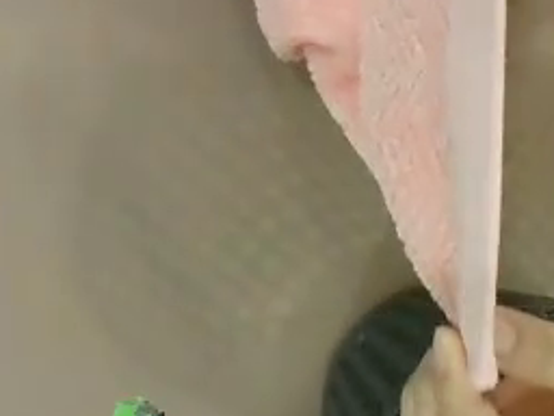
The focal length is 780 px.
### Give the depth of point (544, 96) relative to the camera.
approximately 24.8 inches

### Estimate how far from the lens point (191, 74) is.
approximately 22.7 inches

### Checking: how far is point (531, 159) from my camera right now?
approximately 24.9 inches

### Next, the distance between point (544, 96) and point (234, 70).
approximately 10.3 inches

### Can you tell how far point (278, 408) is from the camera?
approximately 24.2 inches

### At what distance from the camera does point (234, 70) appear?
approximately 23.0 inches

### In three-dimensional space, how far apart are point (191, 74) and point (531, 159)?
approximately 11.3 inches

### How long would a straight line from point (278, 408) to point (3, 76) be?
approximately 13.1 inches

